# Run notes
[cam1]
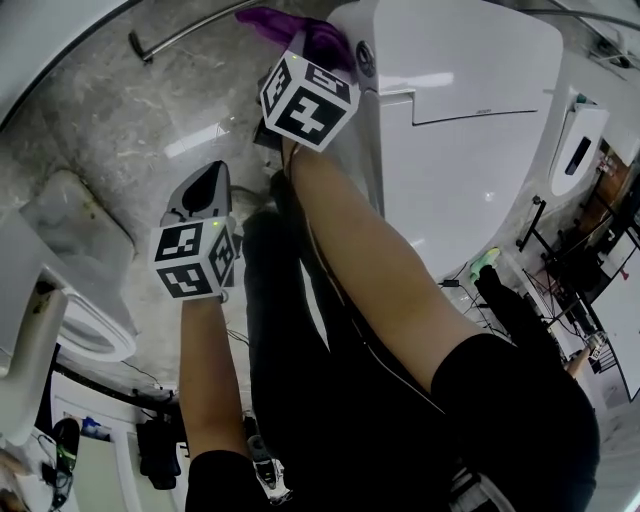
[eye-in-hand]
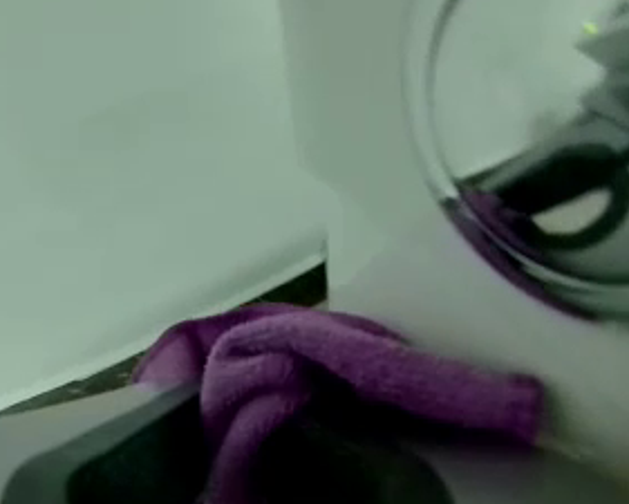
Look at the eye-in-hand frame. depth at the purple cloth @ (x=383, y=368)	3.3 inches
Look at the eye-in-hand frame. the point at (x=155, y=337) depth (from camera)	16.3 inches
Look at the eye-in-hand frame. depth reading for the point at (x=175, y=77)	10.2 inches
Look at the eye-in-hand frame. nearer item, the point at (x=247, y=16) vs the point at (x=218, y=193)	the point at (x=247, y=16)
